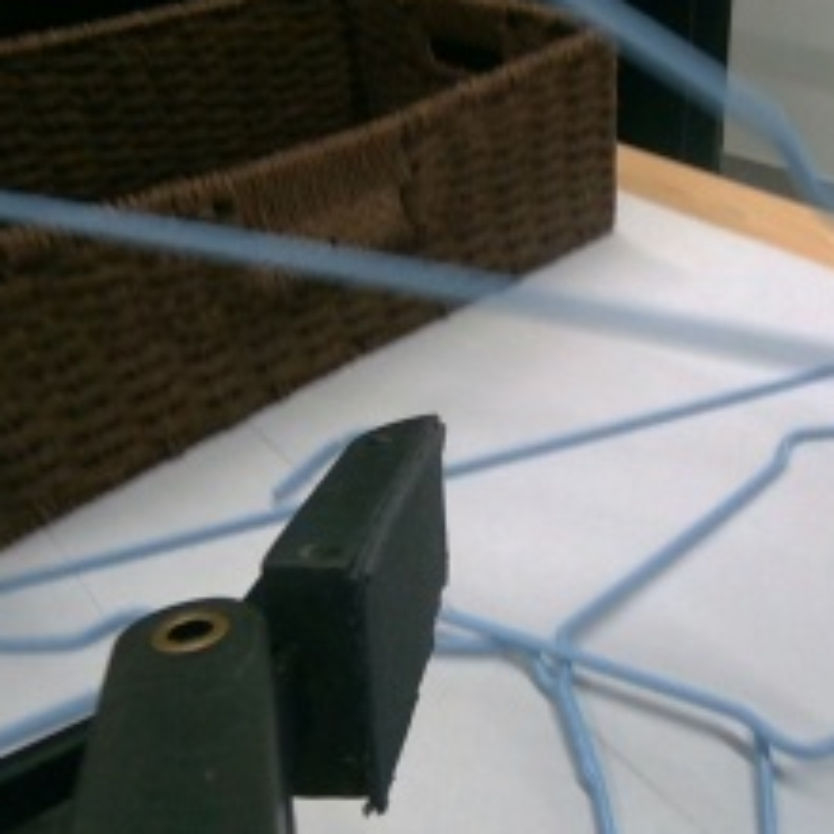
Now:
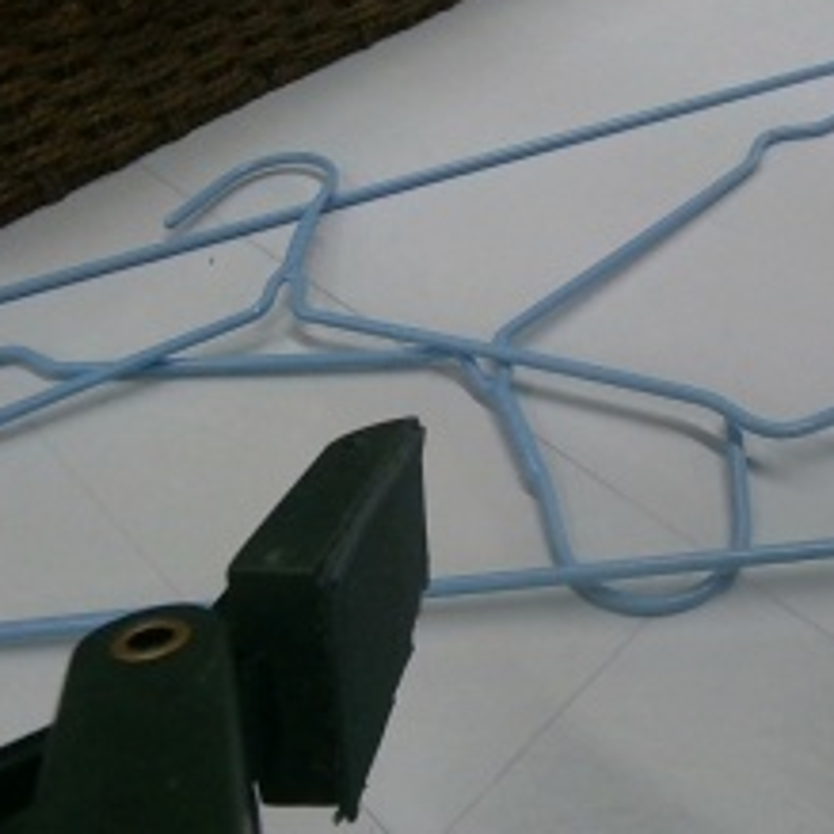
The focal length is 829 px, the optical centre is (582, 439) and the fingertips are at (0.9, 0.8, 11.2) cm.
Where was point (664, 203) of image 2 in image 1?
[703, 500]
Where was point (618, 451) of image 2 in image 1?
[662, 754]
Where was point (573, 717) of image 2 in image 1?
out of view
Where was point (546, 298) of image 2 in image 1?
[601, 595]
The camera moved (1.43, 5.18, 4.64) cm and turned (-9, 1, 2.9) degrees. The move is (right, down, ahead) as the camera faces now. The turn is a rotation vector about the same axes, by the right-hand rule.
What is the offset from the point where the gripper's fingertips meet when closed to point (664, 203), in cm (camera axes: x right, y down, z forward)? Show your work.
In image 1: (703, 500)
Lens distortion: small
With the camera's turn undone = (703, 500) rotated by (9, -1, -2.9) degrees = (688, 364)
Disparity in y = 364 - 203 = 161 px
Pixels from centre = 364 - 439 = -75 px
Depth = (focal length × move down - pixels from centre × move ahead) / disparity = (829 × 5.18 - (-75) × 4.64) / 161 = (4294.22 - (-348)) / 161 = 4642.22 / 161 = 28.8 cm
Right of the camera = (x - centre x) × depth / focal length = (664 - 582) × 28.8 / 829 = 2.8 cm
Down from the camera = (y - centre y) × depth / focal length = (203 - 439) × 28.8 / 829 = -8.2 cm
From the fingertips = (right, down, depth) - fingertips = (2.8, -8.2, 28.8) - (0.9, 0.8, 11.2) = (1.9, -9.0, 17.6) cm
Would the fingertips close on that exact spot? no
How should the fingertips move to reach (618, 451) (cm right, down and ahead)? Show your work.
In image 1: (662, 754)
Lens distortion: small
With the camera's turn undone = (662, 754) rotated by (9, -1, -2.9) degrees = (656, 608)
Disparity in y = 608 - 451 = 157 px
Pixels from centre = 608 - 439 = 169 px
Depth = (focal length × move down - pixels from centre × move ahead) / disparity = (829 × 5.18 - 169 × 4.64) / 157 = (4294.22 - 784.16) / 157 = 3510.06 / 157 = 22.4 cm
Right of the camera = (x - centre x) × depth / focal length = (618 - 582) × 22.4 / 829 = 1.0 cm
Down from the camera = (y - centre y) × depth / focal length = (451 - 439) × 22.4 / 829 = 0.3 cm
From the fingertips = (right, down, depth) - fingertips = (1.0, 0.3, 22.4) - (0.9, 0.8, 11.2) = (0.1, -0.5, 11.2) cm
Would the fingertips close on that exact spot? no
